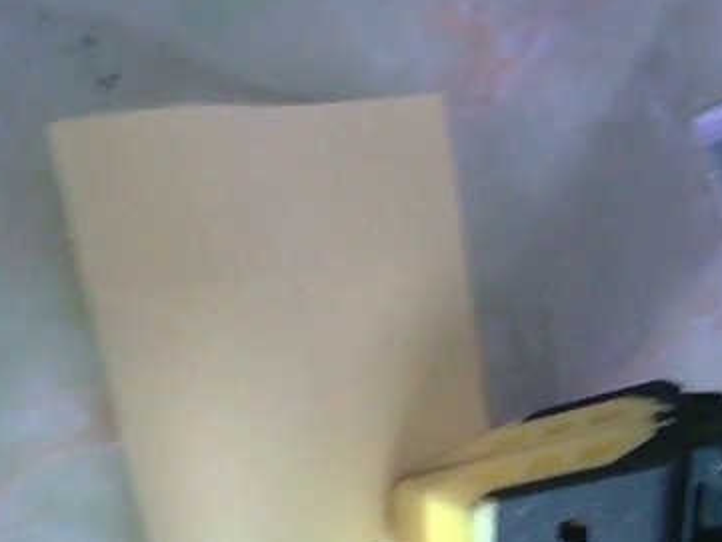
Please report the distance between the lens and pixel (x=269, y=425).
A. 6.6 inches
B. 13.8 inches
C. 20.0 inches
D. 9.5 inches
A
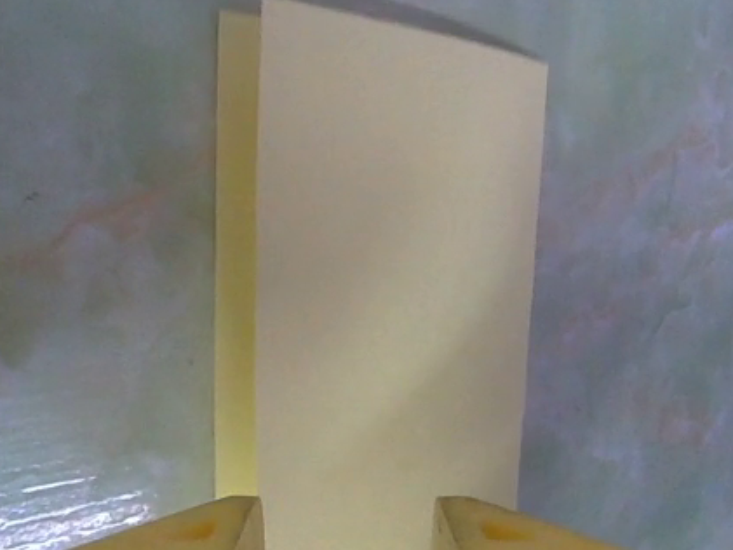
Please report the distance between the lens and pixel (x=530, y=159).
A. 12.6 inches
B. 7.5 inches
B
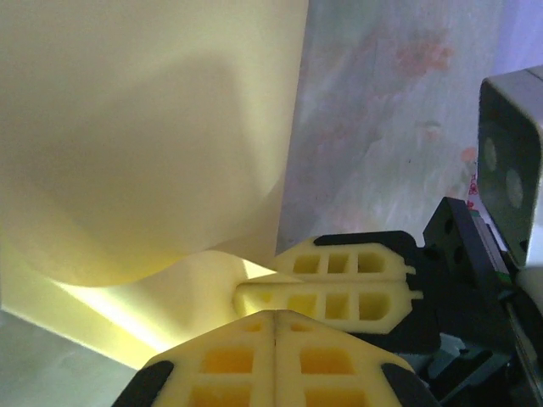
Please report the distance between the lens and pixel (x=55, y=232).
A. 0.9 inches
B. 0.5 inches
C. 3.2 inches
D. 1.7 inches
C
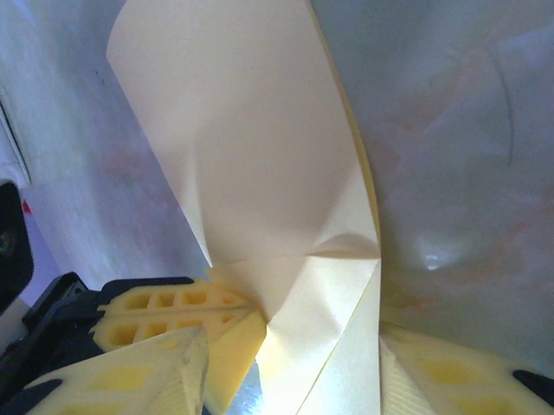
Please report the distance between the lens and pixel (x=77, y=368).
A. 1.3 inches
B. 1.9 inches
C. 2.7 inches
C
